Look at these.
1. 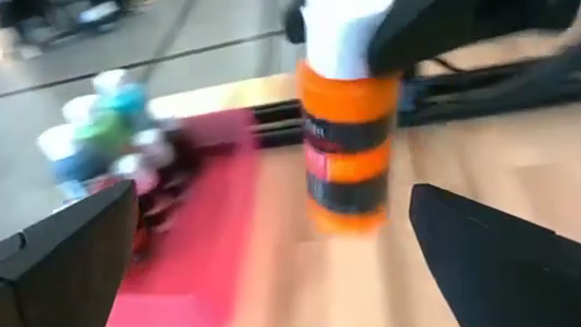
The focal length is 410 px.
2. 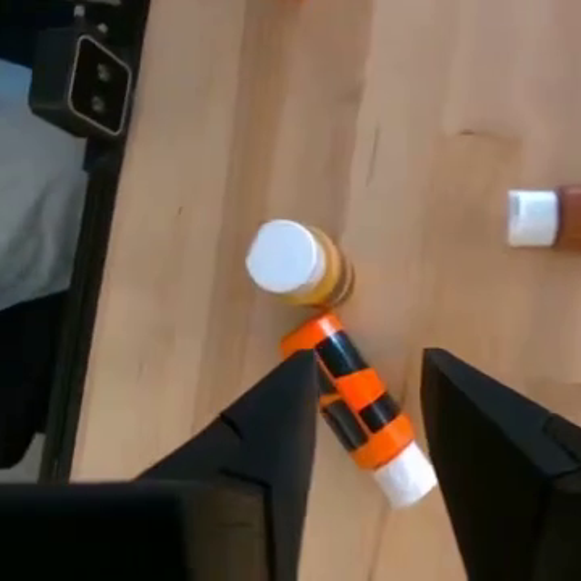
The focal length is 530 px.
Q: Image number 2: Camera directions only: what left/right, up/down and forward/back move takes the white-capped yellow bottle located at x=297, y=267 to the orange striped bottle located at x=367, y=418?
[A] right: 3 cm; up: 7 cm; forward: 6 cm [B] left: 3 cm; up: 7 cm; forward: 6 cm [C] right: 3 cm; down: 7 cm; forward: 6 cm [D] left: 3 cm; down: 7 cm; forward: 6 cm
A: C
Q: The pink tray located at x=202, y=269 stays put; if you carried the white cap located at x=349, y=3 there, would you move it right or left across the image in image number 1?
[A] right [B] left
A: B
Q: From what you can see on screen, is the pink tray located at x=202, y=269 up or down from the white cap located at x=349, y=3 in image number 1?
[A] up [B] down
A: B
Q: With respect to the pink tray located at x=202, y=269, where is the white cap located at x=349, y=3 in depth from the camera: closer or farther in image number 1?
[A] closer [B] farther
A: A
